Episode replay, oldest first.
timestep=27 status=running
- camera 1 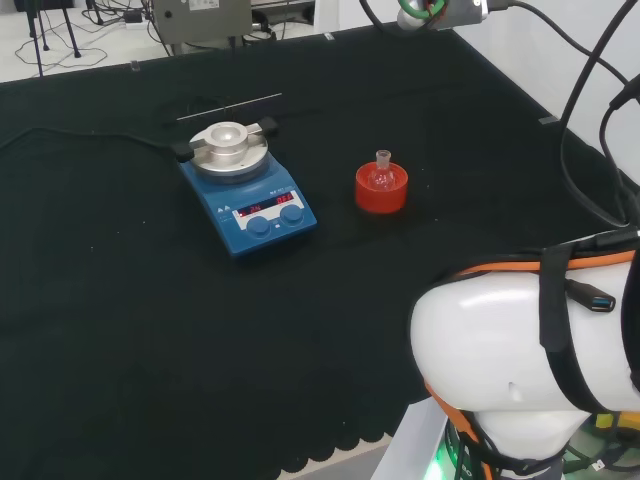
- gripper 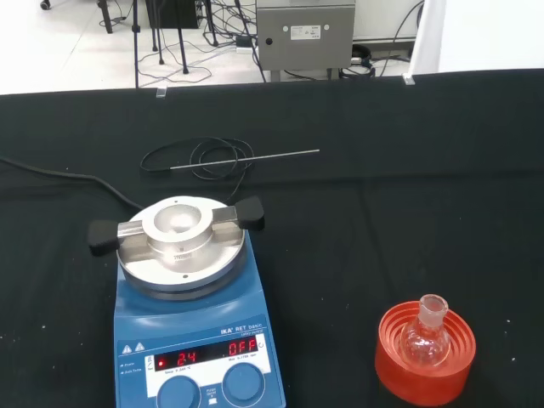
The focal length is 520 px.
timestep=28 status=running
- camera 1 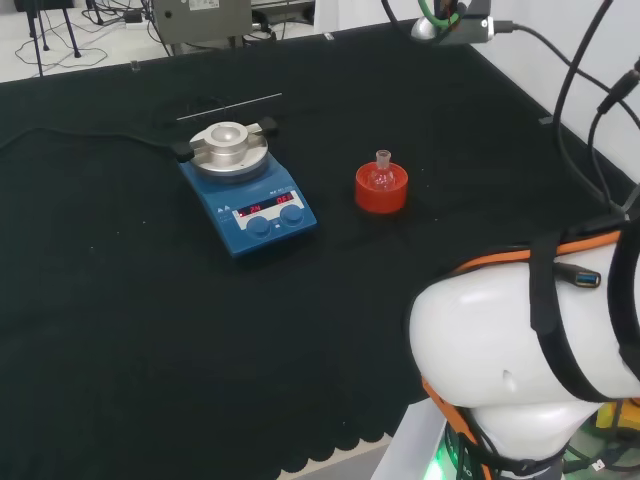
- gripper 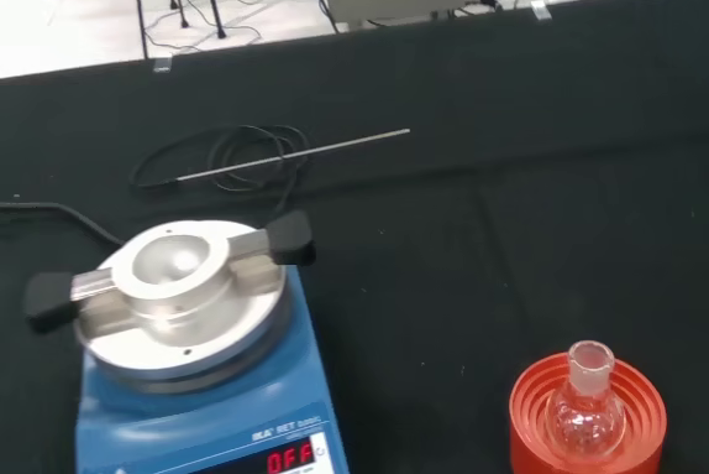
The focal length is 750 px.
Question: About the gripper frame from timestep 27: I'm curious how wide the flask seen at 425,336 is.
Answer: 4.3 cm

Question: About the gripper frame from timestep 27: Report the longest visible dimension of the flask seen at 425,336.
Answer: 7.4 cm

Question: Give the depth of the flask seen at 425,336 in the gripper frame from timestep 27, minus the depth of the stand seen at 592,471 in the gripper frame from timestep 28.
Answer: 7.5 cm

